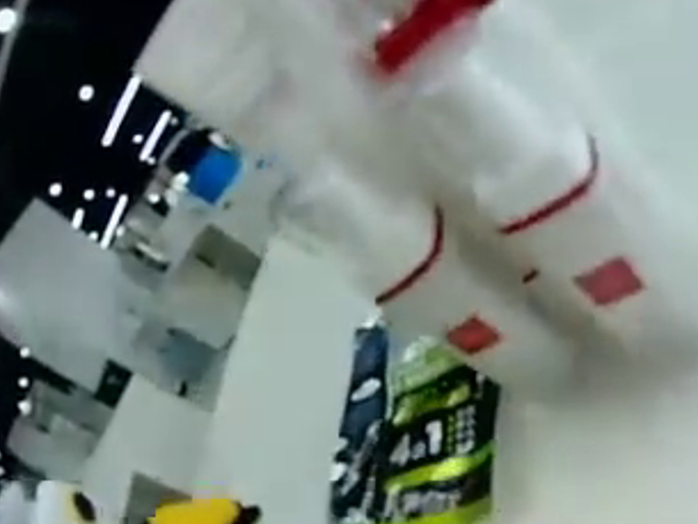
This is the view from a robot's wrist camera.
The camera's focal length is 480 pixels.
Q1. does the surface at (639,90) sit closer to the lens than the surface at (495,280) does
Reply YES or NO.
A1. NO

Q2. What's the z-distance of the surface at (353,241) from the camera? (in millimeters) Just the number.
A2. 134

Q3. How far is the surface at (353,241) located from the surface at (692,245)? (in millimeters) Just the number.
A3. 130

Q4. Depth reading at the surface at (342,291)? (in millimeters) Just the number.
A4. 405

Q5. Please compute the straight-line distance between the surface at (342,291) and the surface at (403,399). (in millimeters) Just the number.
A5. 173

